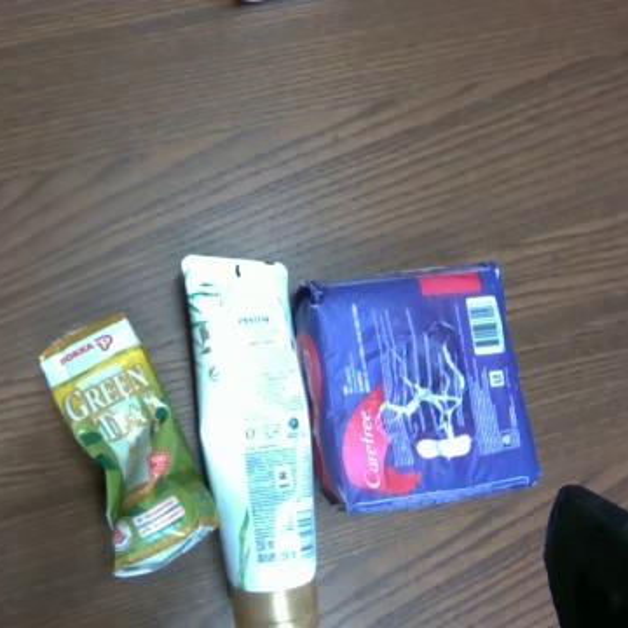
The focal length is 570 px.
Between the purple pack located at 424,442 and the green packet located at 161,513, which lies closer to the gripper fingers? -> the green packet
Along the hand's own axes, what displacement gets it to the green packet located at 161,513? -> left 1.6 inches / down 5.5 inches / forward 5.4 inches
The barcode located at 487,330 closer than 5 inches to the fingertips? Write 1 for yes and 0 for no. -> 0
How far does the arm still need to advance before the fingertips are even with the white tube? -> ~7.3 inches
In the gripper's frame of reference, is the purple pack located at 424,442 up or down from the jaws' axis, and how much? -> down 4.8 inches
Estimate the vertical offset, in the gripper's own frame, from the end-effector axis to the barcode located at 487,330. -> down 3.0 inches
